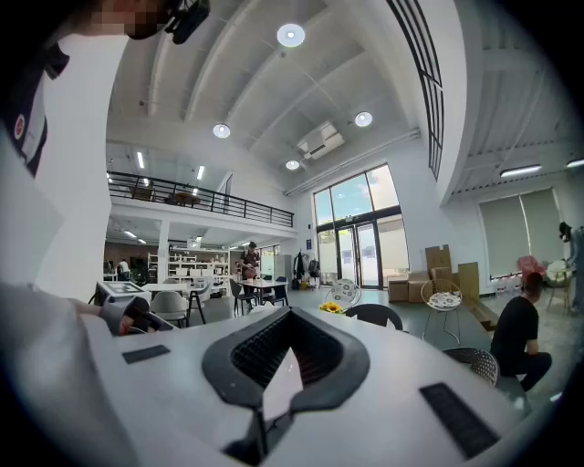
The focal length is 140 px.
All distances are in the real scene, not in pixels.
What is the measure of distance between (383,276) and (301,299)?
2.738m

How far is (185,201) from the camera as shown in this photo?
3.870 m

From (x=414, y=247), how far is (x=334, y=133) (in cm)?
432.2

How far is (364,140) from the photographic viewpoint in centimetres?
403.7

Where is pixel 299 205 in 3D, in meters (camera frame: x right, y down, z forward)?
(0.358, -1.562, 6.401)

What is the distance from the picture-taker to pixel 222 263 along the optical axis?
4309 mm

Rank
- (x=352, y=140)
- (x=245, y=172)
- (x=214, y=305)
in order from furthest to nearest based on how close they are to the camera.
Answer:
(x=245, y=172) → (x=352, y=140) → (x=214, y=305)

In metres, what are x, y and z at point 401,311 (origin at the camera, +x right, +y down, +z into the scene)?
(2.088, 1.397, 2.061)

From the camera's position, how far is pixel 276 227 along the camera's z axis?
218.80 inches

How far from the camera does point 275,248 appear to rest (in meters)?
7.338

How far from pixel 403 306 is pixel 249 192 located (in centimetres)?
604.3

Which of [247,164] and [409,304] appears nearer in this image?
[409,304]

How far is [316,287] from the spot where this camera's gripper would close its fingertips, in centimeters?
553.3

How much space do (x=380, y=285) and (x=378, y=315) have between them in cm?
367.3

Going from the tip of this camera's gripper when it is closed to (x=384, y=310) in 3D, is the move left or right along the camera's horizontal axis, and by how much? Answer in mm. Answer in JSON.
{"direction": "right", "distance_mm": 790}

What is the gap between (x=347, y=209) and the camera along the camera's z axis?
16.631 feet

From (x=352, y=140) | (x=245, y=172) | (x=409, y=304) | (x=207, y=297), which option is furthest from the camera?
(x=245, y=172)

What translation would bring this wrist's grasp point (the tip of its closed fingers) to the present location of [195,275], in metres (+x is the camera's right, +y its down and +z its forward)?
(-2.817, 1.036, 3.395)

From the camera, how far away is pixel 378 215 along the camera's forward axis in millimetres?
4206

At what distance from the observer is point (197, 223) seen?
3704mm

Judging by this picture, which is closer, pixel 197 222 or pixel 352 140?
pixel 197 222

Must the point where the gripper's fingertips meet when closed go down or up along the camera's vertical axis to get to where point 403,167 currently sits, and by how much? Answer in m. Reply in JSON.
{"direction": "up", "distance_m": 2.349}

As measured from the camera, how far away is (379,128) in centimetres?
360.9

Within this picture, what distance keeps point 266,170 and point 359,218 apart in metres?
4.513

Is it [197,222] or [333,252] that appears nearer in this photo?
[197,222]

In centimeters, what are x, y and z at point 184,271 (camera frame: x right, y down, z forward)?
(-309.4, 94.0, 334.5)

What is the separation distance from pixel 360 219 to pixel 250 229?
3986 mm
